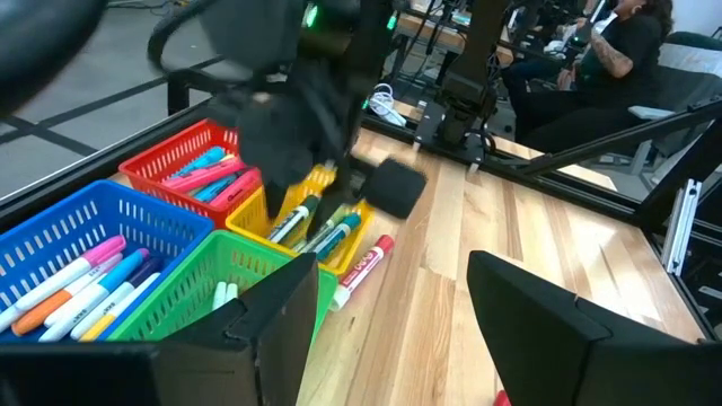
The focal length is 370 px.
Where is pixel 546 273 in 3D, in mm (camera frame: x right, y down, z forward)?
(236, 86, 469)

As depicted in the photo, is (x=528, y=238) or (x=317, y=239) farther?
(x=528, y=238)

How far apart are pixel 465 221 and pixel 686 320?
30.1cm

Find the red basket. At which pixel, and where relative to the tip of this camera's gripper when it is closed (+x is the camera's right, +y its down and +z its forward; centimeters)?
[185, 169], offset (-21.2, -6.1, 30.3)

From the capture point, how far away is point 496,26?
48.4 centimetres

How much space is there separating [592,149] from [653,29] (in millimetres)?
1407

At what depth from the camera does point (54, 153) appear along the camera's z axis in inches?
66.30

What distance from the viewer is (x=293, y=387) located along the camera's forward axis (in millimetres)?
82

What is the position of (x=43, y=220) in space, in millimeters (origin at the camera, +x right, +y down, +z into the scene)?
(-246, 11, 278)

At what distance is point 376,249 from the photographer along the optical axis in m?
0.401

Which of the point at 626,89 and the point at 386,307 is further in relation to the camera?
the point at 626,89

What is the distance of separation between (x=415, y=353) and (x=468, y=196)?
0.305 m

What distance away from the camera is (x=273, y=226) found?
16.11 inches

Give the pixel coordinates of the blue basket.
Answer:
(68,244)

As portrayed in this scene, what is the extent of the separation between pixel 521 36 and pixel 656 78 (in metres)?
0.743

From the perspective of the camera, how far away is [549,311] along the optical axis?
0.069 m

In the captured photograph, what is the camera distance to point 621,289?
0.482 meters

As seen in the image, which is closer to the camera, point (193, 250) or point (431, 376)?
point (193, 250)

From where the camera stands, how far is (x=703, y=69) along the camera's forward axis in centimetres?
162.1

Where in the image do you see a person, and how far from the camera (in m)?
(621, 45), 1.559 m
